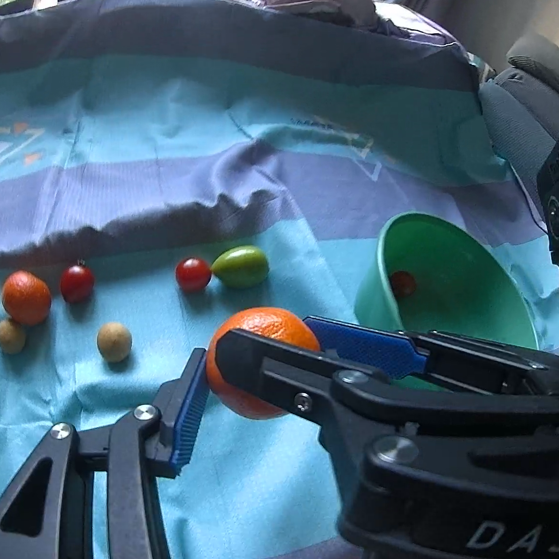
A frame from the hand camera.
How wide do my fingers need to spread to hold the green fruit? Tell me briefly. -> About 1.8 inches across.
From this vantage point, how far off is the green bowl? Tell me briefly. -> 10.8 inches, roughly.
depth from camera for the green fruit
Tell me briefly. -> It's roughly 9.0 inches from the lens.
